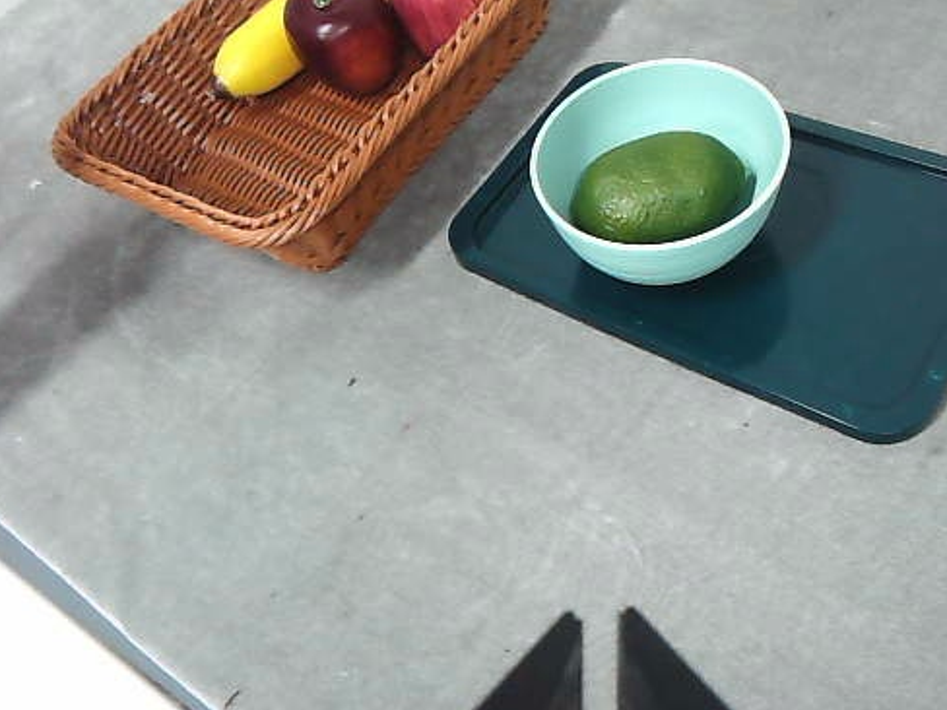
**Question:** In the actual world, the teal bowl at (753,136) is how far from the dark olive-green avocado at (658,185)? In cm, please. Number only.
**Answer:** 6

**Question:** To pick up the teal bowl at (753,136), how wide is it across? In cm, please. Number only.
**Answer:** 12

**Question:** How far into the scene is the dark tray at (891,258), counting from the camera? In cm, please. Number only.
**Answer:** 42

